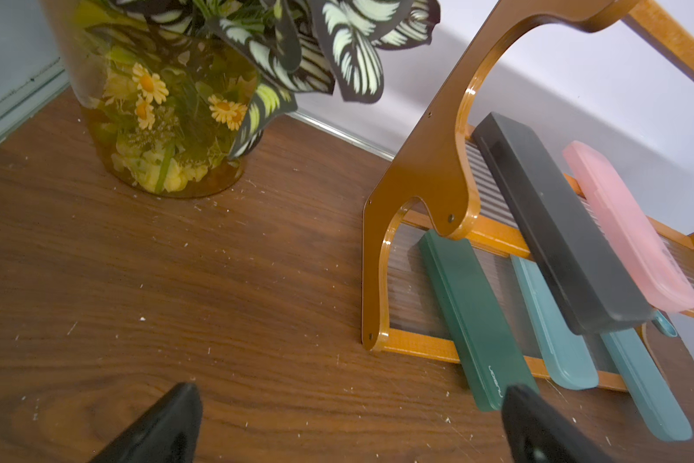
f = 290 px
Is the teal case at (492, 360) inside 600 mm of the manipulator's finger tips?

yes

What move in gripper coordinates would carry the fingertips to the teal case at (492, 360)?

right by 136 mm / down by 167 mm / forward by 149 mm

